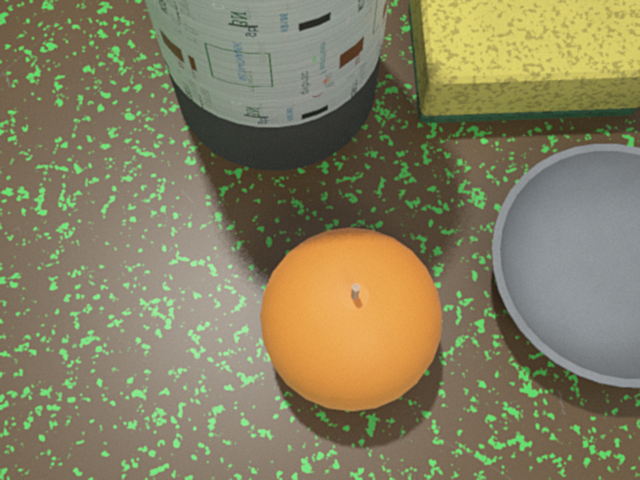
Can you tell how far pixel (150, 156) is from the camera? 349 mm
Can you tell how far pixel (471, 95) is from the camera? 333 mm
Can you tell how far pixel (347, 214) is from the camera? 341 mm
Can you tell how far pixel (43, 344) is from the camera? 322 mm
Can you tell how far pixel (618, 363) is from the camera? 310 mm
